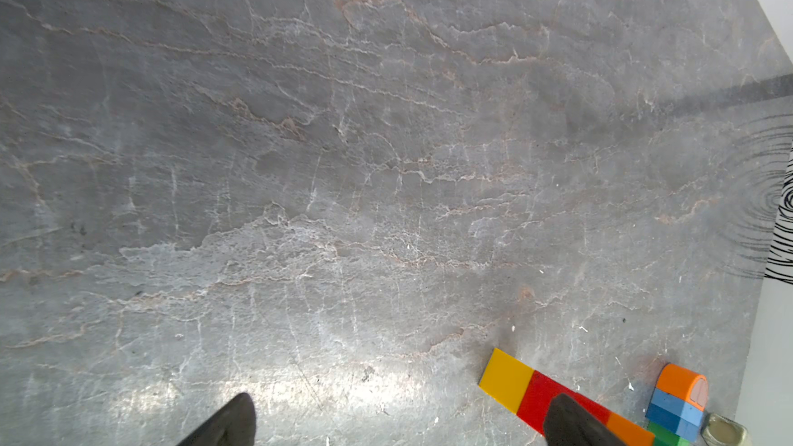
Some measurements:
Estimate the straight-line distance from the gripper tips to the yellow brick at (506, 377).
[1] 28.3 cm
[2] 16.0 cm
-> [2]
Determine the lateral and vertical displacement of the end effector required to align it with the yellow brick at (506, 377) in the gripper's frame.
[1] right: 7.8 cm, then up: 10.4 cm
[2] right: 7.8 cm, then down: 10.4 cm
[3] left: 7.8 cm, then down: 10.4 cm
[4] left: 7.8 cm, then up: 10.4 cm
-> [2]
